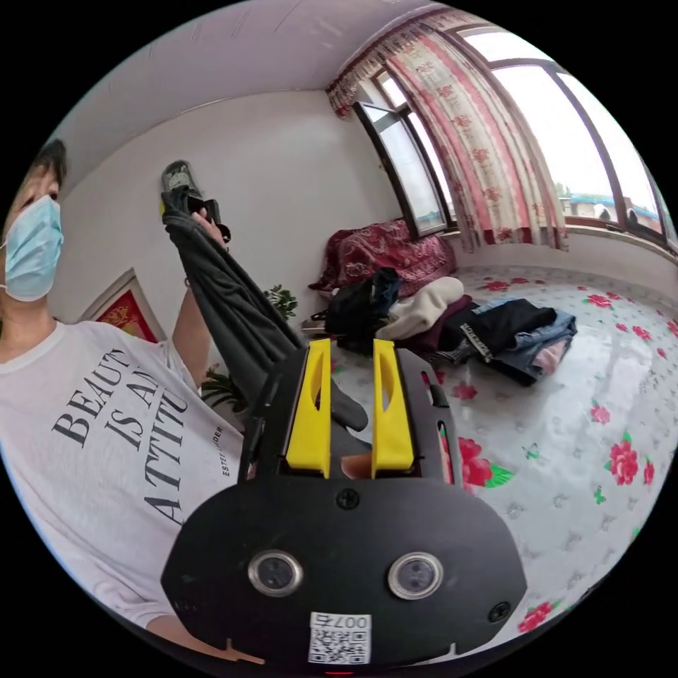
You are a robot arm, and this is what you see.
- how far away is the spot at pixel (453,186) from the camera in this shot
Roughly is fine.
- roughly 1.1 metres
- How far is the spot at pixel (373,217) from me, looking through this camera? Roughly is fine.
- roughly 1.7 metres
- How far is the spot at pixel (373,217) away from the spot at pixel (301,206)? Roughly is fine.
- roughly 0.7 metres
- what is distance between the spot at pixel (244,229) and the spot at pixel (265,454)
Roughly is fine.
- roughly 1.7 metres
- nearer the camera? the spot at pixel (265,454) or the spot at pixel (481,486)
- the spot at pixel (265,454)
